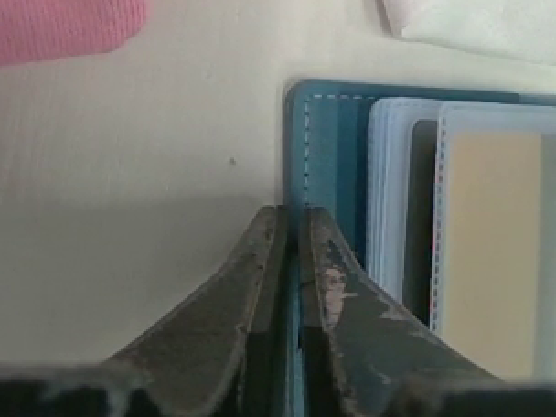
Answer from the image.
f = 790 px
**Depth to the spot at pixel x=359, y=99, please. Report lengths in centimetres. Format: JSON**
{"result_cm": 15.6}

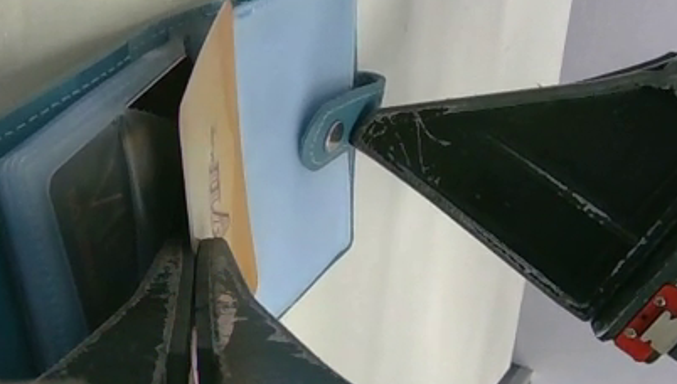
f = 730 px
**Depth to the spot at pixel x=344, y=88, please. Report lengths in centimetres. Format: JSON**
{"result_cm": 21.8}

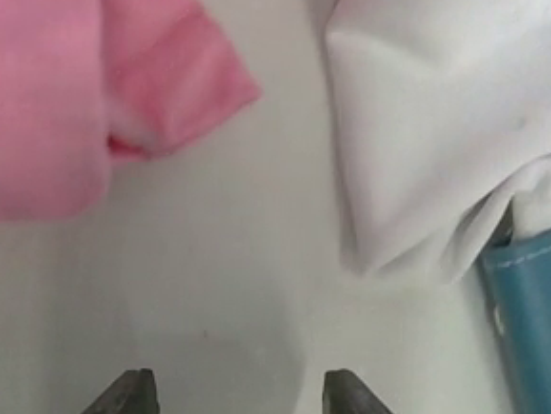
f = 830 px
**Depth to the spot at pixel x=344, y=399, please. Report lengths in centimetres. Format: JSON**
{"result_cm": 12.2}

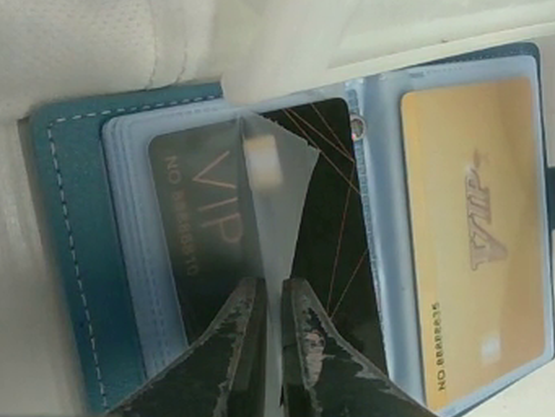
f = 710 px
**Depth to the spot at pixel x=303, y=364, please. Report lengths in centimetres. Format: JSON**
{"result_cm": 9.6}

